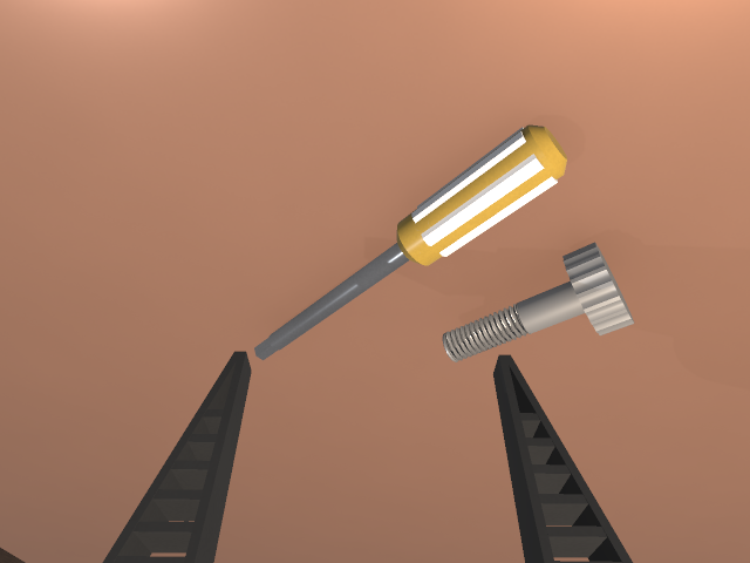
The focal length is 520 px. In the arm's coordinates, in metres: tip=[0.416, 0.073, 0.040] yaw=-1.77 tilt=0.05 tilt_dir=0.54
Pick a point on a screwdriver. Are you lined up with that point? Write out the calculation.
Screwdriver: pixel (447, 219)
Going straight down, the gripper lands at: (379, 237)
Error right in the image ≈ 0.020 m
Error up in the image ≈ 0.020 m
Image right, in the arm's axes = (cos(yaw), sin(yaw)) = (cos(-1.77), sin(-1.77)) = (-0.198, -0.980)
Image up, in the arm's axes = (-sin(yaw), cos(yaw)) = (0.980, -0.198)
Move = error right * image right + error up * image up = 0.020 * (-0.198, -0.980) + 0.020 * (0.980, -0.198) = (0.016, -0.024) m
New position = tip + move = (0.416, 0.073) + (0.016, -0.024) = (0.432, 0.049) m
Length of the move = sqrt(0.016^2 + (-0.024)^2) = 0.029 m
Lined up (within 0.02 m)? 0.029 >= 0.02, so no
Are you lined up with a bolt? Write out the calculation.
Bolt: pixel (550, 307)
Going straight down, the gripper lands at: (379, 237)
Error right in the image ≈ 0.058 m
Error up in the image ≈ -0.013 m
Image right, in the arm's axes = (cos(yaw), sin(yaw)) = (cos(-1.77), sin(-1.77)) = (-0.198, -0.980)
Image up, in the arm's axes = (-sin(yaw), cos(yaw)) = (0.980, -0.198)
Move = error right * image right + error up * image up = 0.058 * (-0.198, -0.980) + (-0.013) * (0.980, -0.198) = (-0.024, -0.054) m
New position = tip + move = (0.416, 0.073) + (-0.024, -0.054) = (0.392, 0.019) m
Length of the move = sqrt((-0.024)^2 + (-0.054)^2) = 0.059 m
Lined up (within 0.02 m)? 0.059 >= 0.02, so no
